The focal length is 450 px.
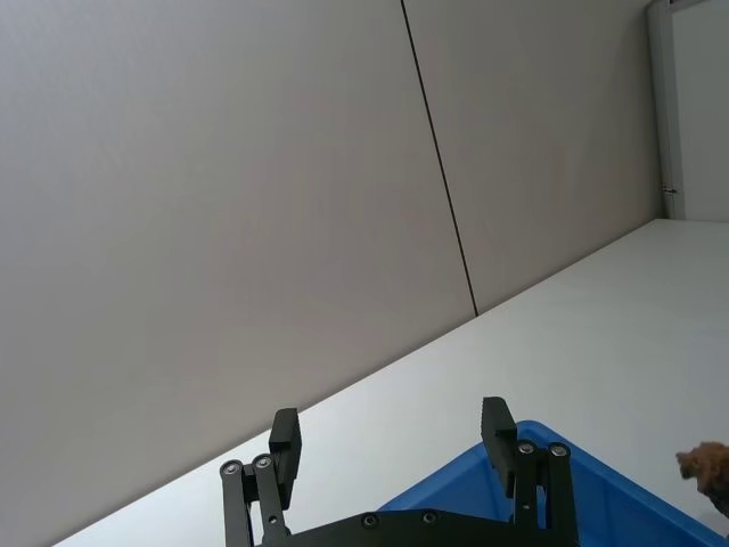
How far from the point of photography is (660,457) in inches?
13.76

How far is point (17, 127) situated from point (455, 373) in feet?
1.660

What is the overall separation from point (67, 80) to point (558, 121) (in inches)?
24.53

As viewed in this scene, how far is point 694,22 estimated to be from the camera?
647 millimetres

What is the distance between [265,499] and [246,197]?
1.297 feet

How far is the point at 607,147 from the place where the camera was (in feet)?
2.377

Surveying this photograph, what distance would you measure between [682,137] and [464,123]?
1.281ft

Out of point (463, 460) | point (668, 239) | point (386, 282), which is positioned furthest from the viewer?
point (668, 239)

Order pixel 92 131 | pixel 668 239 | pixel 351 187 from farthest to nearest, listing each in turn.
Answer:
pixel 668 239
pixel 351 187
pixel 92 131

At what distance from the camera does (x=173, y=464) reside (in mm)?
498

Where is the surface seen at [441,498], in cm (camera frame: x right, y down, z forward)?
(5.0, 15.3, 29.5)

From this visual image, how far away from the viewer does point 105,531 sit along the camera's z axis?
1.463 ft

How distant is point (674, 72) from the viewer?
2.261 feet

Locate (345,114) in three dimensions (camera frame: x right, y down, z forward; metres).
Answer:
(-0.024, -0.179, 0.529)

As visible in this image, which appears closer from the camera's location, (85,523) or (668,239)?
(85,523)

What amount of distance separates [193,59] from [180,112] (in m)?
0.054

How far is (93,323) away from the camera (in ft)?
1.449

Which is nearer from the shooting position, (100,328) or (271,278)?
(100,328)

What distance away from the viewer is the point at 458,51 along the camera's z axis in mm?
581

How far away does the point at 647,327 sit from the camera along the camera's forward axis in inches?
20.25

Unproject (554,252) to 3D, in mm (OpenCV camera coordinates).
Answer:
(300, -23, 716)

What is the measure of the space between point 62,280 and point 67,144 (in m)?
0.129

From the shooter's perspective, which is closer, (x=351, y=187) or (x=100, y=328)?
(x=100, y=328)
